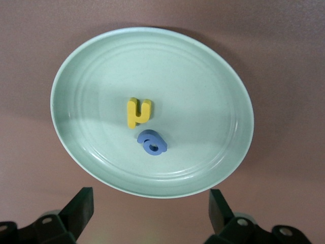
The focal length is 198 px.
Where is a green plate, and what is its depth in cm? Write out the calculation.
Pixel: (203, 75)
Opposite edges: (54, 80), (250, 145)
Size in the image = √((250 - 54)² + (145 - 80)²) = 206 px
Actual size ≈ 19.1 cm
Depth = focal length · actual size / size in the image = 198 · 19.1 / 206 = 18.4 cm
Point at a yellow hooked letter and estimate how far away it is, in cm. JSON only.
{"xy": [137, 113], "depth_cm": 20.5}
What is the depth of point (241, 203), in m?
0.285
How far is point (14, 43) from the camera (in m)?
0.189
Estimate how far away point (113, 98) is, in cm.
20.4
